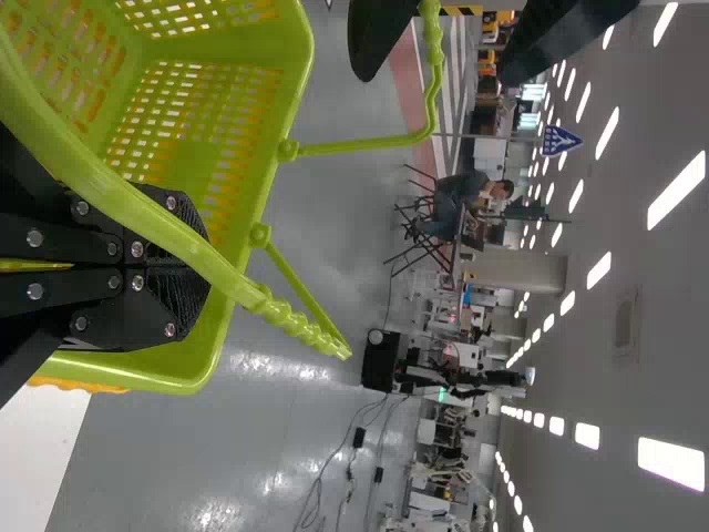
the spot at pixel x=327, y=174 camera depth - 292.0 centimeters
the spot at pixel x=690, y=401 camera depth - 335.3 centimeters
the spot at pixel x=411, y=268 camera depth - 607.2 centimeters
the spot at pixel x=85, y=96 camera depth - 39.6 centimeters
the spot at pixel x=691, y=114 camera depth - 403.6 centimeters
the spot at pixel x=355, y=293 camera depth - 379.2 centimeters
